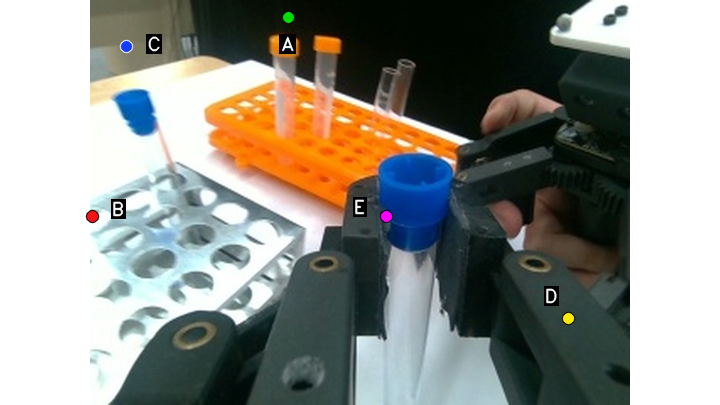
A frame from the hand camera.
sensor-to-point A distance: 1.3 m.
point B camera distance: 0.2 m.
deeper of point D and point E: Point E.
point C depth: 1.7 m.
